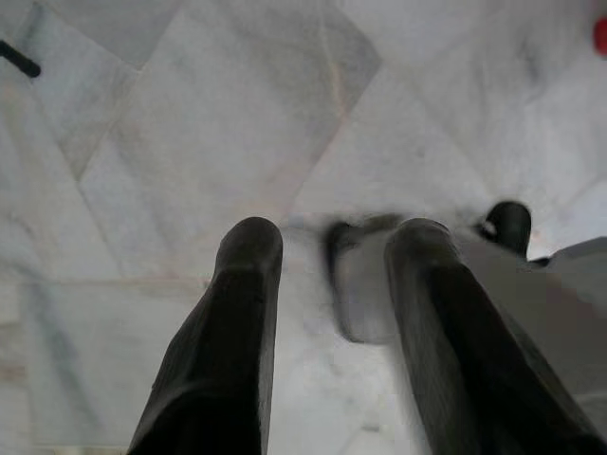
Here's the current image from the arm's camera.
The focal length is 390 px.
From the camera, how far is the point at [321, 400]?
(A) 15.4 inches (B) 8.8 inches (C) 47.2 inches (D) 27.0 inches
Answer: D
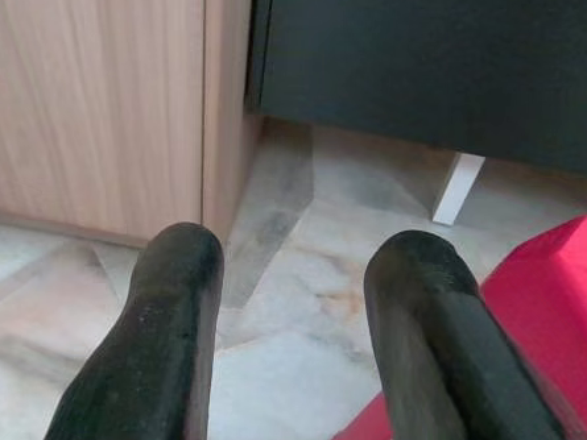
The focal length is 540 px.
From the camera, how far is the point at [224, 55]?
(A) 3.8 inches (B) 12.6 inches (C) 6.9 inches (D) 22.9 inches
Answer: D
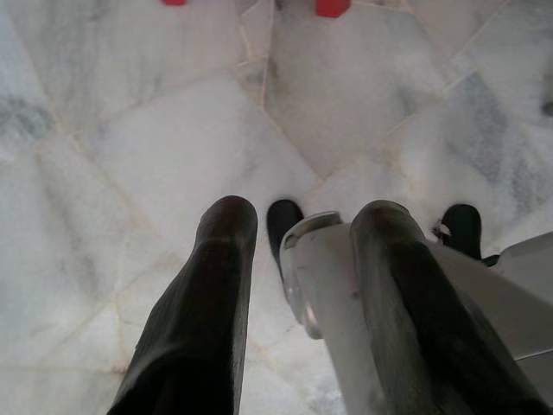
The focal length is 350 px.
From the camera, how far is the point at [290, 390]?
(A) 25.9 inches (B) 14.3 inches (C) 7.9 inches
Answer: A
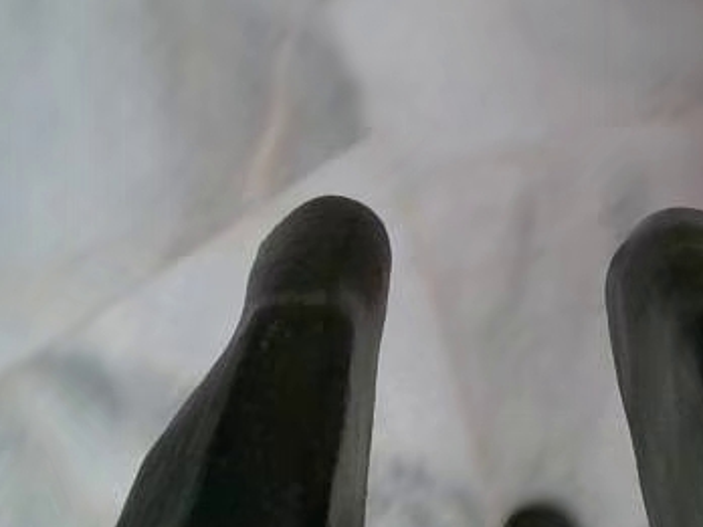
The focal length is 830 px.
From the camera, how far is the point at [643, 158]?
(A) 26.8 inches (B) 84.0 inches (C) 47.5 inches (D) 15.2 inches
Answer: A
